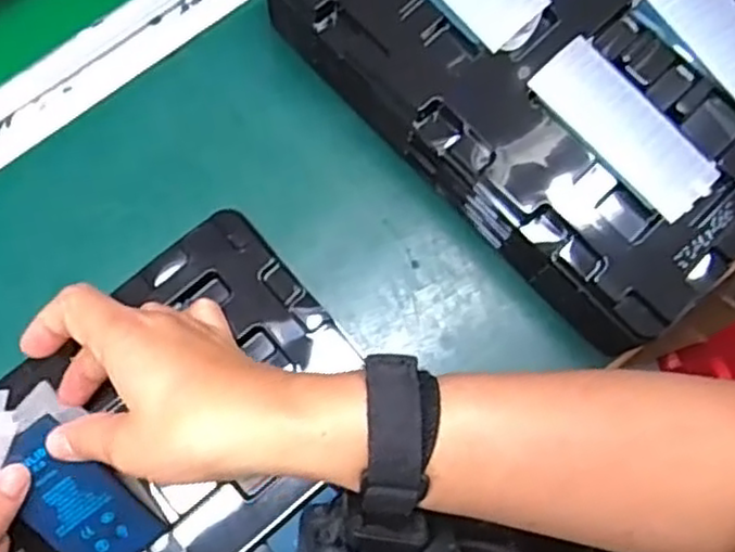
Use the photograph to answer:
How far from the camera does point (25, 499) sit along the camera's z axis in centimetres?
35.2

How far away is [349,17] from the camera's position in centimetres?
40.0

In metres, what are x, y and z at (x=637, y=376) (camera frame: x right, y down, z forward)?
(0.108, 0.041, 0.306)

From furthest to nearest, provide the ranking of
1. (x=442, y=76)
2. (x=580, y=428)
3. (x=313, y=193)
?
(x=313, y=193) → (x=442, y=76) → (x=580, y=428)

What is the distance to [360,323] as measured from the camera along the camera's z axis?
419mm

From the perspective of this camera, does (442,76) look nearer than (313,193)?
Yes

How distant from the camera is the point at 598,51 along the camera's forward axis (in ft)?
1.314

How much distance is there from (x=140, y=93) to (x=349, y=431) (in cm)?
25.3

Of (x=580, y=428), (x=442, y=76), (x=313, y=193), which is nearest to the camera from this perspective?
(x=580, y=428)

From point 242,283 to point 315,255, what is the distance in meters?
0.045

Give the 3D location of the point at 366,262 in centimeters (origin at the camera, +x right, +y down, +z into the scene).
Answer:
(-0.1, -0.6, 42.7)

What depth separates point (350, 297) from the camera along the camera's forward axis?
0.422m

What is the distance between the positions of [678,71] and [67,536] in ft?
1.262

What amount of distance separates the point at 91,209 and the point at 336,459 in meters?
0.218

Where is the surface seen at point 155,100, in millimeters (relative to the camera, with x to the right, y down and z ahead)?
(-120, -99, 445)

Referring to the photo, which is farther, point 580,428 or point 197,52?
point 197,52

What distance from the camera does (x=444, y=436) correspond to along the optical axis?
12.01 inches

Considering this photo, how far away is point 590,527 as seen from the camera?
31.2 cm

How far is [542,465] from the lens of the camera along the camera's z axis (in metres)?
0.308

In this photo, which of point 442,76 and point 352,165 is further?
point 352,165

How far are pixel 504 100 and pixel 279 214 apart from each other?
0.444 feet

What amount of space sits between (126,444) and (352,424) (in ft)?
0.306

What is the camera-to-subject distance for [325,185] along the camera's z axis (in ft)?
1.432
